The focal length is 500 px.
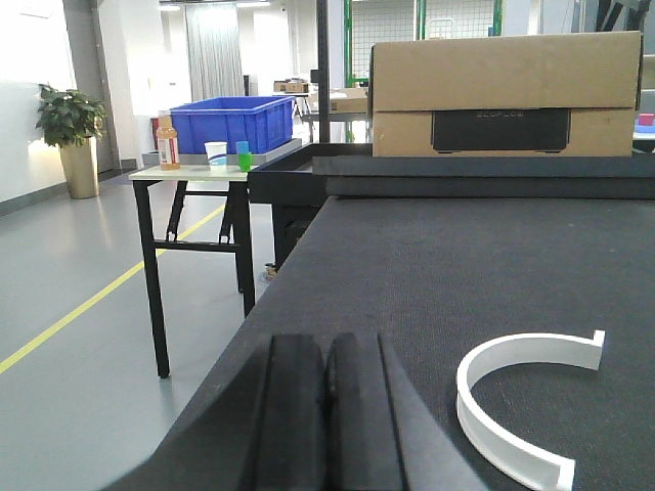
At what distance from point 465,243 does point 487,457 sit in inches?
16.87

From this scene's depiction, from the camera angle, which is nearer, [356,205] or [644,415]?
[644,415]

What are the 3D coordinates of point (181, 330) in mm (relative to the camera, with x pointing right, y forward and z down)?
(-574, 2174, 465)

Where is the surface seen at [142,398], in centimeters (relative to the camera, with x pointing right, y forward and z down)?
(-59.4, 175.0, 60.6)

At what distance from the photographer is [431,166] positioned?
973 mm

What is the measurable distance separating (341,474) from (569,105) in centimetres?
99.8

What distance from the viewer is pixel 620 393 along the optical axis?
14.96 inches

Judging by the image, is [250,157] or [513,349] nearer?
[513,349]

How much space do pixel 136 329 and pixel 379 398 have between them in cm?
232.8

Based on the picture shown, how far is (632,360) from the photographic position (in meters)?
0.420

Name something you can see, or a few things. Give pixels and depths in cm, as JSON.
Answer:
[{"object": "bin", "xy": [230, 123], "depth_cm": 169.4}, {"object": "pipe", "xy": [471, 410], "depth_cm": 33.7}, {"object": "orange bottle", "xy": [166, 142], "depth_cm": 166.6}, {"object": "white cup", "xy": [215, 152], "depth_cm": 162.8}, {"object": "small side desk", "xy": [193, 174], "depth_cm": 160.7}]

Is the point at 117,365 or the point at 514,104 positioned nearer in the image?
the point at 514,104

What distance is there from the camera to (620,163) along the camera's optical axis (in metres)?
0.901

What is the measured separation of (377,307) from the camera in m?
0.545

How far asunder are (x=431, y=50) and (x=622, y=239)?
476 millimetres

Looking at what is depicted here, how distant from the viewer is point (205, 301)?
2.427 metres

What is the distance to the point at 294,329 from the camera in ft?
1.631

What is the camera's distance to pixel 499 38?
96.2 centimetres
